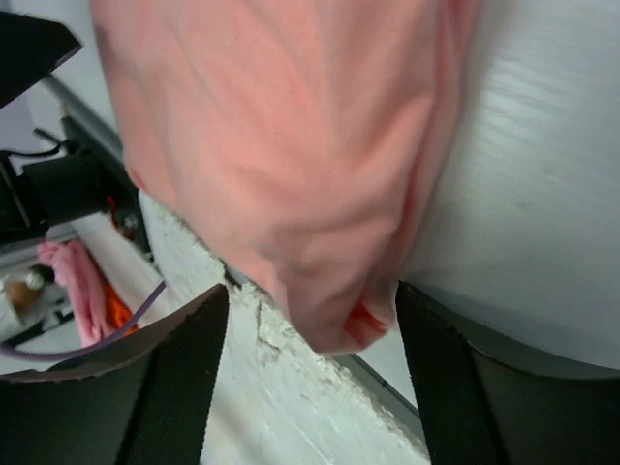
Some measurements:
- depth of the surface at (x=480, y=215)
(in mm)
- The distance from the camera to the surface at (x=480, y=215) is 113 millimeters.
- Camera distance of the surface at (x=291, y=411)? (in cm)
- Along the camera's viewing axis, the surface at (x=291, y=411) is 25.6 centimeters out.
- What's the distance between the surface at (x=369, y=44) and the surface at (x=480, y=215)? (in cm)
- The distance from the surface at (x=369, y=44) to the surface at (x=480, y=215) is 5.8 centimeters.
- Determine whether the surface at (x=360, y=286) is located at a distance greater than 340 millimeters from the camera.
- No
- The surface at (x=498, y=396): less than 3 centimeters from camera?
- No
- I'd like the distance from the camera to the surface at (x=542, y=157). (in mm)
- The surface at (x=542, y=157) has a depth from the camera of 95 millimeters.
